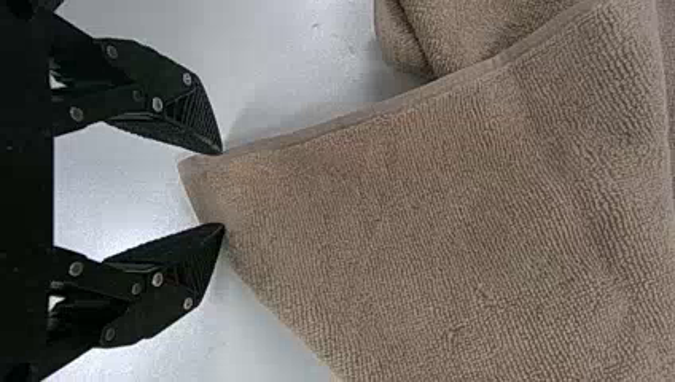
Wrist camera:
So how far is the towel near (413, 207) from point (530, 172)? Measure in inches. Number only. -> 2.6
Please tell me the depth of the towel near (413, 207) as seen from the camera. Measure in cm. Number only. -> 19.6
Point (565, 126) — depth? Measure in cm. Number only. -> 18.2
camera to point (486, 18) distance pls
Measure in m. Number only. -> 0.198
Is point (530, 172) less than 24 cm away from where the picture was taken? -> yes
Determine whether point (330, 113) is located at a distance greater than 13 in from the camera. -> no
